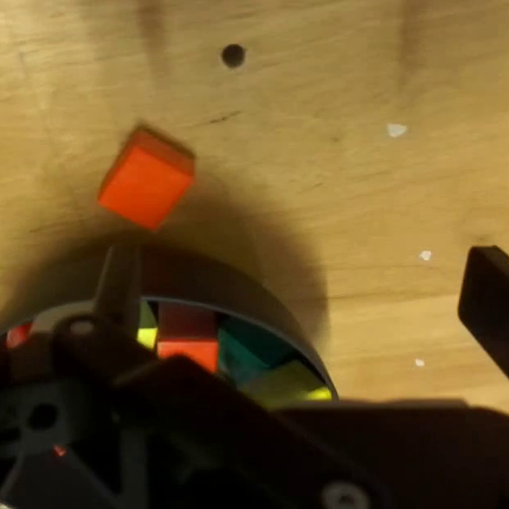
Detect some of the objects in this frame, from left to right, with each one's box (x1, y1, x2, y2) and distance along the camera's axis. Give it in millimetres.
1. orange cube: [98, 129, 194, 230]; 242 mm
2. green block: [218, 329, 271, 385]; 272 mm
3. green block: [220, 317, 295, 368]; 268 mm

